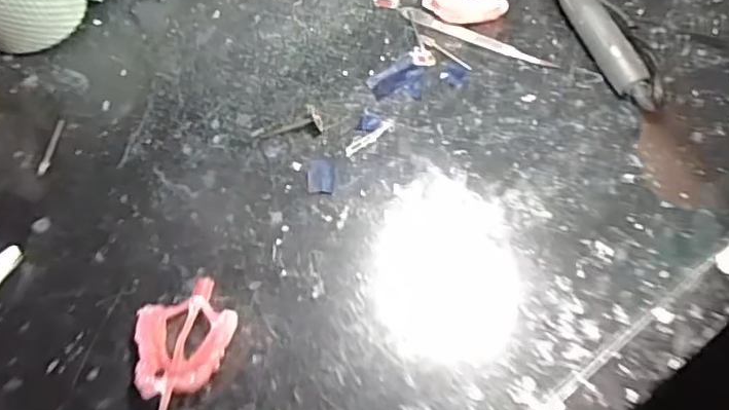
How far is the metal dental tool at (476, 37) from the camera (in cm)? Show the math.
Opposite edges: (399, 8), (549, 67)
True span parallel to the image plane ~ 13.4 cm
Span in the image = sqrt((549 - 399)**2 + (67 - 8)**2) = 161 px
Focal length ~ 610 px
Depth = focal length * true span / span in the image = 610 * 13.4 / 161 = 50.8 cm
